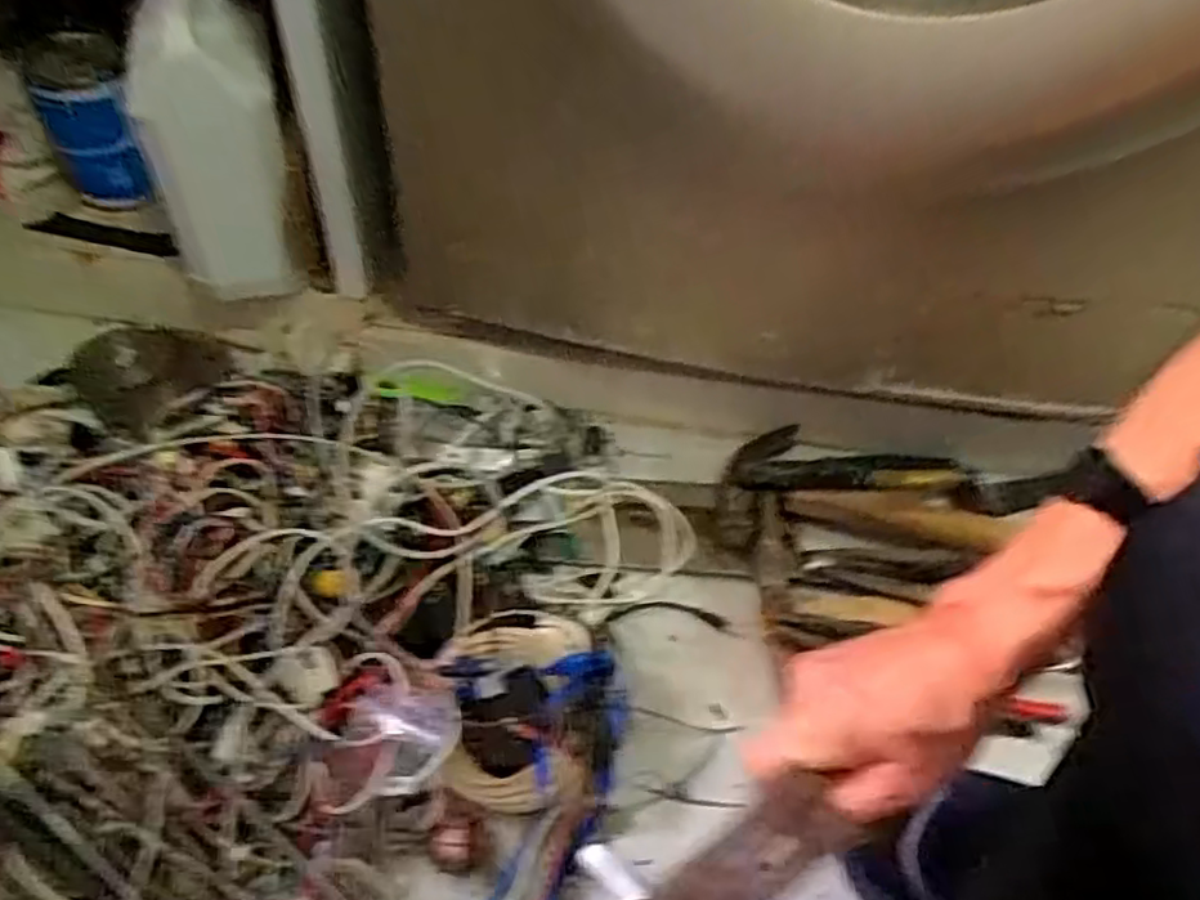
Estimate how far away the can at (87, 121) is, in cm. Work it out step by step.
Edge pixels: (63, 32), (106, 210)
True size ≈ 16.9 cm
Size in pixels = √((106 - 63)² + (210 - 32)²) = 183 px
Focal length ≈ 850 px
Distance from the camera = focal length × true size / size in pixels = 850 × 16.9 / 183 = 78.5 cm
